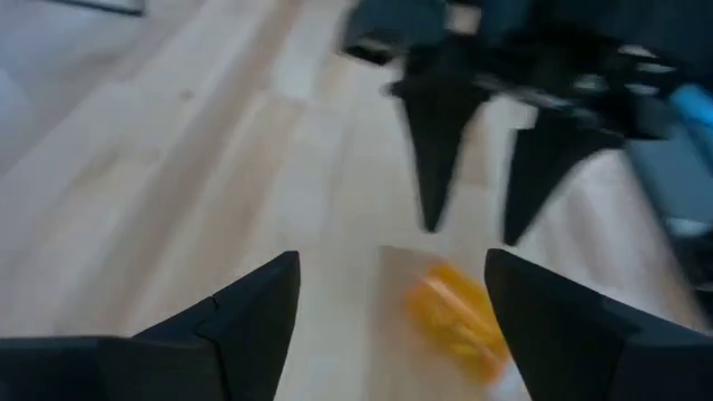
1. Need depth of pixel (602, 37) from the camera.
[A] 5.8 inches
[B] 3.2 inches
[A] 5.8 inches
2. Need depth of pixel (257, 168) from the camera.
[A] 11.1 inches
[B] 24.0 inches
[A] 11.1 inches
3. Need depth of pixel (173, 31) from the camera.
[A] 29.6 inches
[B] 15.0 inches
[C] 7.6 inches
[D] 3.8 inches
[B] 15.0 inches
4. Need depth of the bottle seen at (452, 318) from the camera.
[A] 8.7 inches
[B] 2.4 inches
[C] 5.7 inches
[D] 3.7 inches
[A] 8.7 inches
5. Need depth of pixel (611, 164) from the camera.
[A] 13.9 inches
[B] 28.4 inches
[A] 13.9 inches
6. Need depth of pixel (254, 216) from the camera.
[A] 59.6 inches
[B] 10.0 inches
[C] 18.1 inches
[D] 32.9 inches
[B] 10.0 inches
